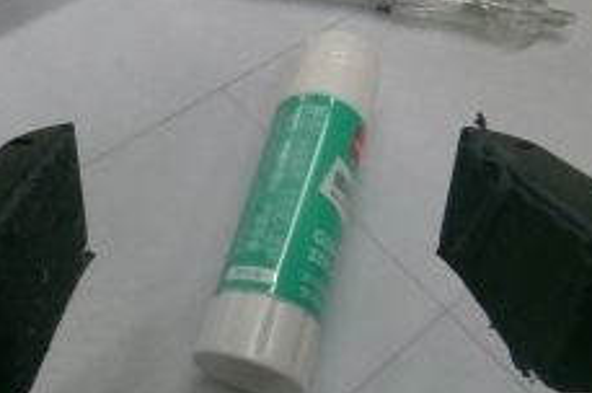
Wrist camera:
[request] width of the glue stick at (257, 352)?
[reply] Approx. 2.2 cm.
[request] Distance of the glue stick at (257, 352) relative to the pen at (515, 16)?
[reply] Approx. 15.7 cm.
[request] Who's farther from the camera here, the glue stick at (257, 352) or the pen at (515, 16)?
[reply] The pen.
